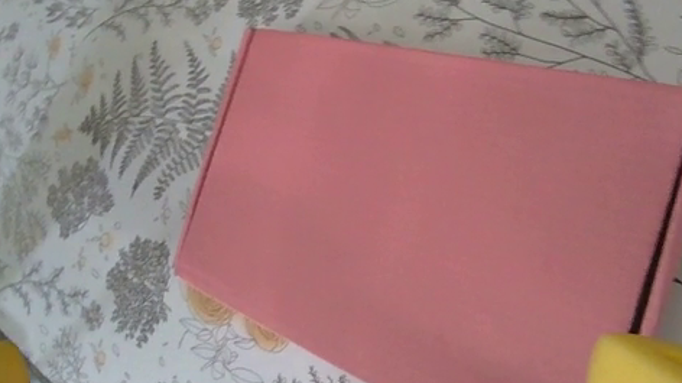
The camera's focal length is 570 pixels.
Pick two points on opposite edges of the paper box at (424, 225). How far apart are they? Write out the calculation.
Real size ≈ 19.8 cm
Edges: (206, 156), (662, 300)
Apparent size = √((662 − 206)² + (300 − 156)²) = 478 px
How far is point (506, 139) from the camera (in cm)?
20.1
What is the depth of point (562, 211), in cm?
18.6
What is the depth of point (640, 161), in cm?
17.6
